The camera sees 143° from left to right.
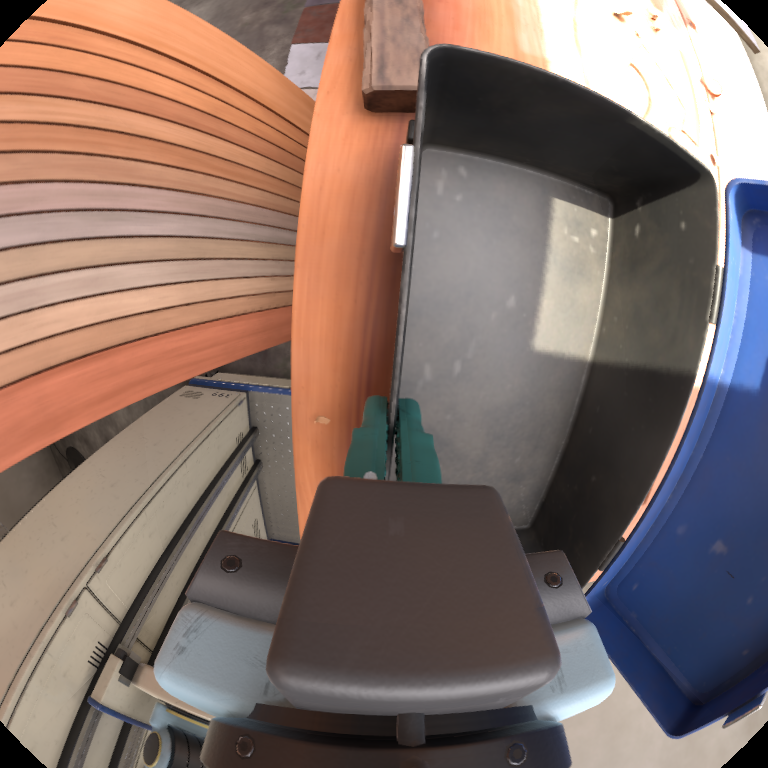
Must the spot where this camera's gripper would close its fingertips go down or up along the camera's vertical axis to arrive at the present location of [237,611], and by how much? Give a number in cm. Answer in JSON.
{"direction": "down", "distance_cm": 2.6}

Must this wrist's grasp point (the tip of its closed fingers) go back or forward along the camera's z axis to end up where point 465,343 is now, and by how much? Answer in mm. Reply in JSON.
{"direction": "forward", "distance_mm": 80}

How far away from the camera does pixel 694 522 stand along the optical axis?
0.479 ft

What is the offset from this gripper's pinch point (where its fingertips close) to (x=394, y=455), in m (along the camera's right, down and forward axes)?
(0.006, 0.053, 0.119)

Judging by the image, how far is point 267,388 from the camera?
3.146ft

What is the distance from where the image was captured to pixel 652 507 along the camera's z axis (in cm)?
16.3

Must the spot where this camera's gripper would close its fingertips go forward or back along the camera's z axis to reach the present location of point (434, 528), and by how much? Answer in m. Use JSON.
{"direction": "back", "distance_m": 0.129}

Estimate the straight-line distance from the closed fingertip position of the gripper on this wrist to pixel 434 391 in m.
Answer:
0.10

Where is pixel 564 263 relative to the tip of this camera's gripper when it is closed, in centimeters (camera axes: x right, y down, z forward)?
(15.2, -11.9, 5.3)

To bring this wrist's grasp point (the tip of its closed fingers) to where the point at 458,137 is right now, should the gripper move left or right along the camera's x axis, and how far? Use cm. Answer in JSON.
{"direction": "right", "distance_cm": 5.0}

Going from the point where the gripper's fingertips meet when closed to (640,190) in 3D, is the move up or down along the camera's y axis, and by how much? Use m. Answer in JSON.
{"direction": "up", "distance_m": 0.175}

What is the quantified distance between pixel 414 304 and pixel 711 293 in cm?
22.7

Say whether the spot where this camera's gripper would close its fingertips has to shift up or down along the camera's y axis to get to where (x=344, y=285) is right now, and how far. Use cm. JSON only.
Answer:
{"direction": "up", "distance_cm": 9.3}

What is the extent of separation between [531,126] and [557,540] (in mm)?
373

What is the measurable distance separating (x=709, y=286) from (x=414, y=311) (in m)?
0.23

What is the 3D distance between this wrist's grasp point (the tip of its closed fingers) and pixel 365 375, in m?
0.10

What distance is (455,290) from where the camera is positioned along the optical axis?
0.764 feet

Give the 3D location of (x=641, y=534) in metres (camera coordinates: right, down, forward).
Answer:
(0.230, 0.135, 0.183)

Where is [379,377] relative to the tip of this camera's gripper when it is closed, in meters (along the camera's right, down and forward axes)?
(-0.008, -0.020, 0.095)

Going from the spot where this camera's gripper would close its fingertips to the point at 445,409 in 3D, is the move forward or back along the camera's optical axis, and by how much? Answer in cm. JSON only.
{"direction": "forward", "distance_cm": 10.2}
